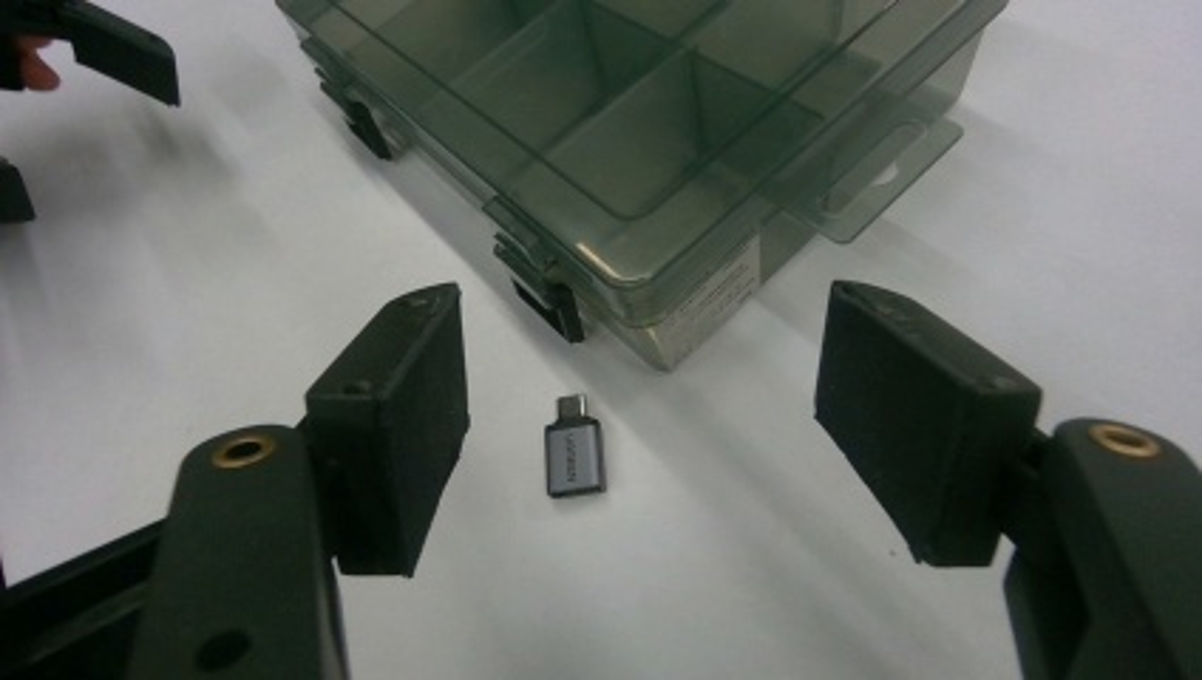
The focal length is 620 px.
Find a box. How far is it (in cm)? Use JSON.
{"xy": [670, 134], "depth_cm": 16.1}
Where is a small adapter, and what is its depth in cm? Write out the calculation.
Location: (574, 432)
Edges: (568, 398), (577, 494)
Apparent size = sqrt((577 - 568)^2 + (494 - 398)^2) = 96 px
True size ≈ 2.6 cm
Distance = focal length * true size / apparent size = 620 * 2.6 / 96 = 16.8 cm
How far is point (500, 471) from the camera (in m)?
0.167
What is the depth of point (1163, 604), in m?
0.050
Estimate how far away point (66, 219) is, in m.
0.278
